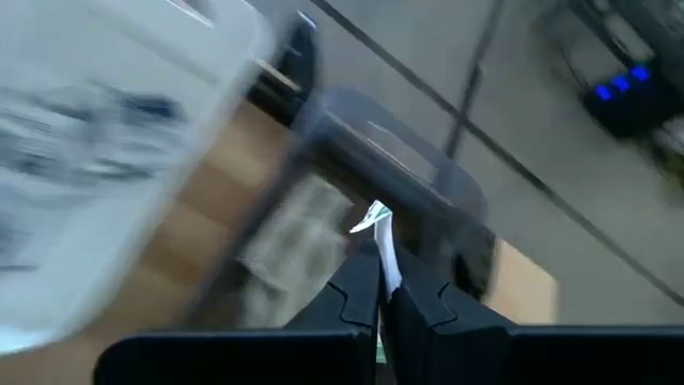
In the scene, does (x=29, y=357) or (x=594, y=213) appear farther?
(x=594, y=213)

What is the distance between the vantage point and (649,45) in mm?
2541

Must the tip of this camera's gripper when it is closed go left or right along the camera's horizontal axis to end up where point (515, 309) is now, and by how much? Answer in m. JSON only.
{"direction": "right", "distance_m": 0.152}

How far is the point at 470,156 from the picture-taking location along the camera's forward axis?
1.799m

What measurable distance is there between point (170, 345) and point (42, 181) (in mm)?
213

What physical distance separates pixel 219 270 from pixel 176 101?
0.383 ft

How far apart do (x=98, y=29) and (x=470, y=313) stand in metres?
0.285

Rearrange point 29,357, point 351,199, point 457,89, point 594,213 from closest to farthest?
1. point 29,357
2. point 351,199
3. point 457,89
4. point 594,213

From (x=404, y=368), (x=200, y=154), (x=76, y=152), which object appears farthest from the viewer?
(x=200, y=154)

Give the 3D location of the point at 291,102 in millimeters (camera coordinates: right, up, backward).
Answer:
(-45, 72, -272)

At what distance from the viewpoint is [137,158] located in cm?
20.8

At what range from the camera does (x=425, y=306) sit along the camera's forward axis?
6.5 cm

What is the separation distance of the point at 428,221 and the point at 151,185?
211 mm

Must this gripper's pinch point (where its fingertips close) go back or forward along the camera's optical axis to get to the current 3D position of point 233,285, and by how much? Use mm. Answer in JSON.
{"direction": "forward", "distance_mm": 115}

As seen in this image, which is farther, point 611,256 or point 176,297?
point 611,256

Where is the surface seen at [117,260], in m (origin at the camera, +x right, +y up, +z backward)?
(-0.132, -0.038, -0.195)

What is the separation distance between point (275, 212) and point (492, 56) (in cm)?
247.0

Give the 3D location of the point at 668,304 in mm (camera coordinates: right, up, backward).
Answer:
(2100, -727, -2264)

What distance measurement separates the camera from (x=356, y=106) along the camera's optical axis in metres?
0.229

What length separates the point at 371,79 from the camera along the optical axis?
164.5 cm

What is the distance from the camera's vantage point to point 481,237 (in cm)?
31.0

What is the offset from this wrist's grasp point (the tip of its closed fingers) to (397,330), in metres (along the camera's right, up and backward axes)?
(0.001, -0.013, 0.030)

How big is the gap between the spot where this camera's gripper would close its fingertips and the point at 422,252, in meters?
0.192

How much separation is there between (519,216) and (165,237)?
6.256ft

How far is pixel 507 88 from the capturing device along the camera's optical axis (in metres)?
2.248

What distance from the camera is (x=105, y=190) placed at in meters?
0.201

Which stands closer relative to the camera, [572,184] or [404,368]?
[404,368]
